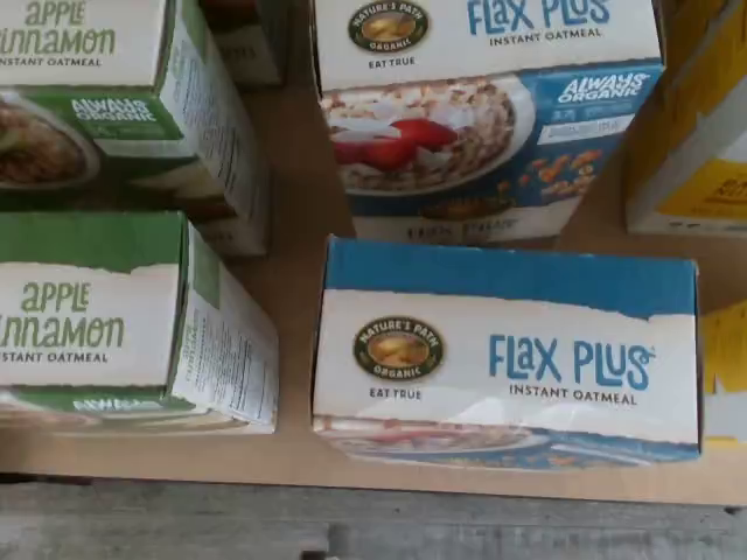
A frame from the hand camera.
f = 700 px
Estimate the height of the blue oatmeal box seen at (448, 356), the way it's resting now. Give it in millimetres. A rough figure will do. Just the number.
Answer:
208
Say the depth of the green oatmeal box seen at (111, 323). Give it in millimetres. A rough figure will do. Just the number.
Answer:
234
